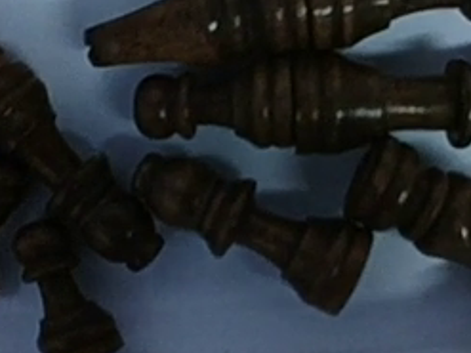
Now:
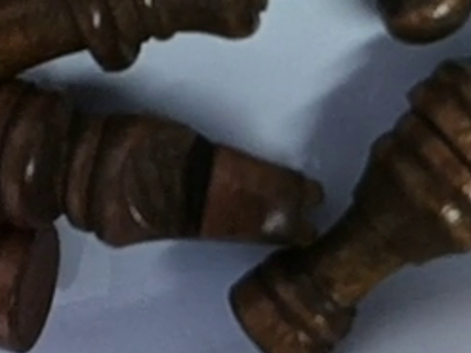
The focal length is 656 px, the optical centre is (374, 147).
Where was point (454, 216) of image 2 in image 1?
out of view
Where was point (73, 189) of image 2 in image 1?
[427, 210]
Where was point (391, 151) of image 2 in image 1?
out of view
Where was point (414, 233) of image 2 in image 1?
out of view
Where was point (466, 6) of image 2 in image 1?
out of view
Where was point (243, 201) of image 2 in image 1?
out of view
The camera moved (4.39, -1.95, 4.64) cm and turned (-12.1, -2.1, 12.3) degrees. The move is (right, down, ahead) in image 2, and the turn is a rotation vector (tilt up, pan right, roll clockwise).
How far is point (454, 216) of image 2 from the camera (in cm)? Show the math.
Match in image 1: out of view, so can't triangulate
Estimated depth ≈ 6.9 cm
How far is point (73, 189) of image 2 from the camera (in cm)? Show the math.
Match in image 1: (427, 210)
Lens distortion: too large to triangulate
Estimated depth ≈ 6.3 cm
